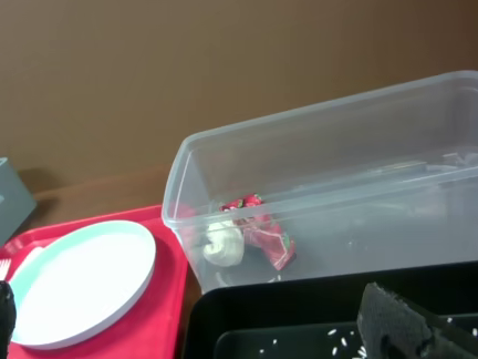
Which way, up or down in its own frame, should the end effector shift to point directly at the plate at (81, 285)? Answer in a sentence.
You'd move down.

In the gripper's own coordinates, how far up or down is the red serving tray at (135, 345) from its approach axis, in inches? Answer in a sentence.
That's 7.9 in down, gripper frame.

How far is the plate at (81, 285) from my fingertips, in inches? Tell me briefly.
About 13.7 in from the plate.

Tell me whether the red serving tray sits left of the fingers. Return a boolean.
true

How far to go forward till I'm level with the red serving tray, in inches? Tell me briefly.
5.9 in.

